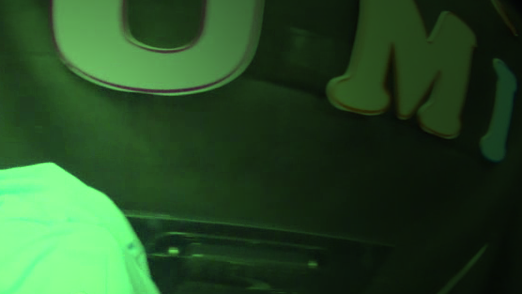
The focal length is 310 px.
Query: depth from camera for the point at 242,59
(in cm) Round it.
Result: 38 cm
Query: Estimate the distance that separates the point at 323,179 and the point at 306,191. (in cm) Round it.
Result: 4 cm
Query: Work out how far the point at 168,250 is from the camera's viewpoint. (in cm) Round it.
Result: 26 cm
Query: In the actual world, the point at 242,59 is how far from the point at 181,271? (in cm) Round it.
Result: 29 cm
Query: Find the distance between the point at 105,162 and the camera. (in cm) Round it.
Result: 43 cm
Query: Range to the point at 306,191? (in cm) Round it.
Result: 49 cm
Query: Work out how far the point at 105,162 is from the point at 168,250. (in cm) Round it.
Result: 24 cm
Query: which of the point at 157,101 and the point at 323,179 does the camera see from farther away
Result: The point at 323,179
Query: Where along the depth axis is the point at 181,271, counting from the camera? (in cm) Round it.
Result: 27 cm
